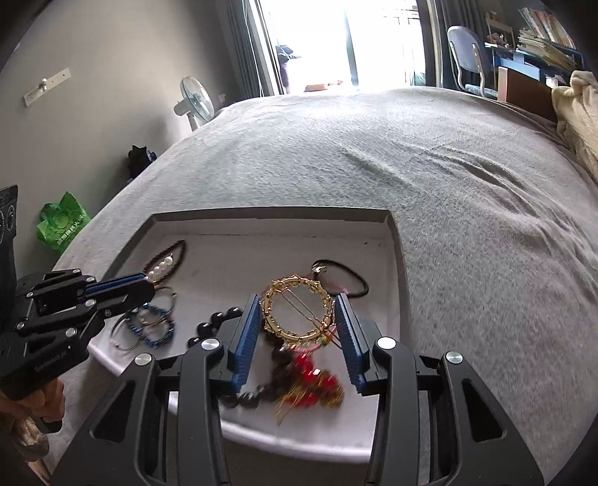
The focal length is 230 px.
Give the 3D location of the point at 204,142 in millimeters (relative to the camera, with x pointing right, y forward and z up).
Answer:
(-249, 548, 279)

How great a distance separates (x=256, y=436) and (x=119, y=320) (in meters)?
0.19

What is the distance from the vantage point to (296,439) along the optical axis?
0.11 metres

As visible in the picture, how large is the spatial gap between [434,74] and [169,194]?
244.2 cm

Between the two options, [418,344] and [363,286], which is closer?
[418,344]

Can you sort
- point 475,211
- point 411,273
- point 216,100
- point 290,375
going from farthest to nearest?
1. point 216,100
2. point 475,211
3. point 411,273
4. point 290,375

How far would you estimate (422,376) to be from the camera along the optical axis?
6.1 centimetres

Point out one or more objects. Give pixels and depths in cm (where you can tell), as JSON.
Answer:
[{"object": "pearls", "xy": [161, 267], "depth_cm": 24.0}, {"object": "round gold clip", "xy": [299, 331]}, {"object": "blue bead bracelet", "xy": [157, 329]}]

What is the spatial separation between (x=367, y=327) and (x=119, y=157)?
1698mm

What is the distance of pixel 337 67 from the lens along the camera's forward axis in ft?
6.51

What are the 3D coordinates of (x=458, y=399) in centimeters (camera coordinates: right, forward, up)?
(4.8, 4.4, -4.6)

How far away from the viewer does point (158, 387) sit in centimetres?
6.1

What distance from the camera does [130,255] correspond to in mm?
236

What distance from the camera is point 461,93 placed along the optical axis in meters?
0.54

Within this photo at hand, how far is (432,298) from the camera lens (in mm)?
159

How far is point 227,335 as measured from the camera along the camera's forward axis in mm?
86

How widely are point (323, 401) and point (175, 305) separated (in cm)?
16.2
